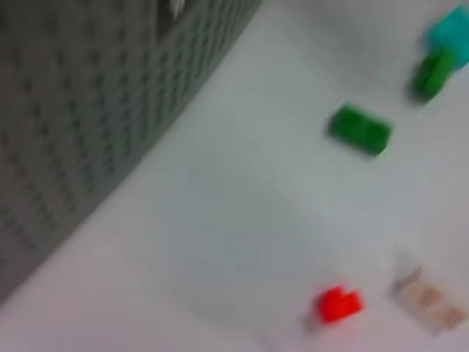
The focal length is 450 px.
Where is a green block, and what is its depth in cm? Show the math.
Pixel: (354, 126)
Edge pixels: (333, 116), (387, 142)
Span in pixels = √((387 − 333)² + (142 − 116)²) = 60 px
True span ≈ 3.3 cm
Distance = focal length × true span ÷ span in pixels = 450 × 3.3 ÷ 60 = 24.8 cm
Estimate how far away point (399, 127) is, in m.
0.268
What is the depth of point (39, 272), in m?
0.199
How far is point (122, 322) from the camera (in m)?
0.200
